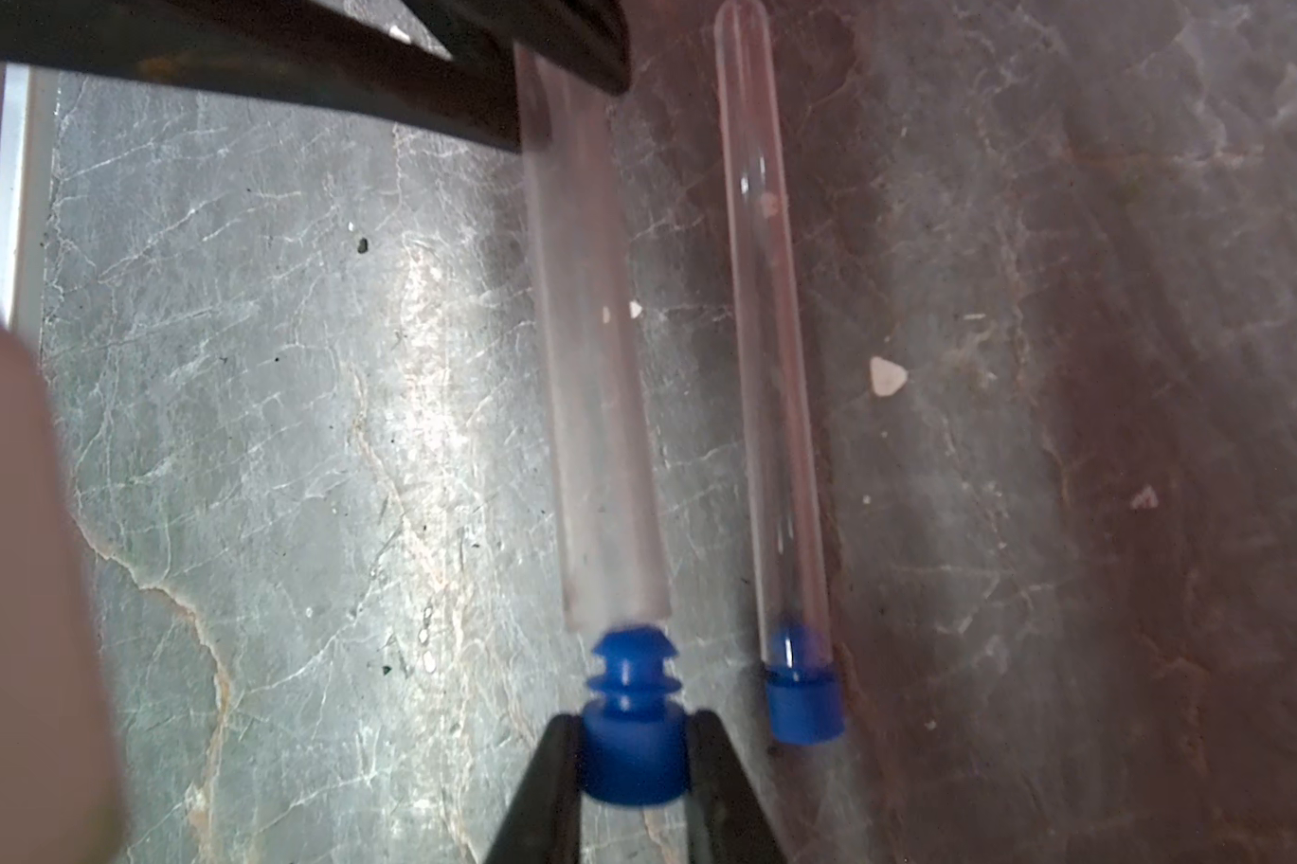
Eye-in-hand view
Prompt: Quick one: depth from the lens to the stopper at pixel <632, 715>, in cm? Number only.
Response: 8.9

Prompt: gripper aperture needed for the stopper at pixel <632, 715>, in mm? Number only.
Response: 14

